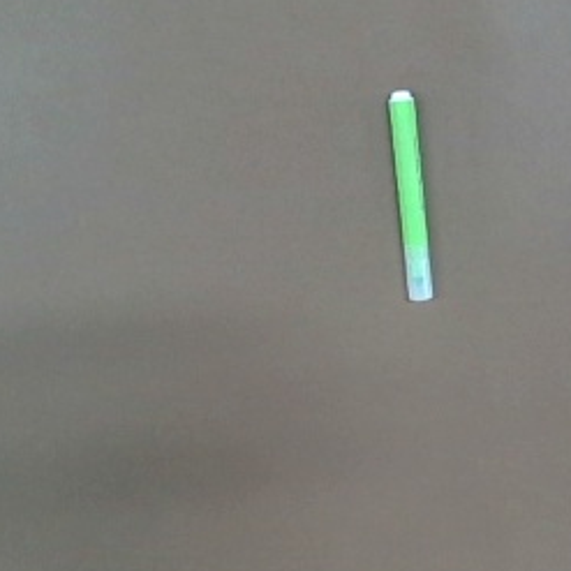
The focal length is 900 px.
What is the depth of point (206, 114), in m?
0.56
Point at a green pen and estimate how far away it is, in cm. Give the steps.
Pixel: (401, 105)
Endpoints: (400, 90), (421, 302)
Span in the image = √((421 - 400)² + (302 - 90)²) = 213 px
Physical span ≈ 13.5 cm
Distance = focal length · physical span / span in the image = 900 · 13.5 / 213 = 57.0 cm
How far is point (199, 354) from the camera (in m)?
0.59
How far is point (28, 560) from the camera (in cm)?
61.8
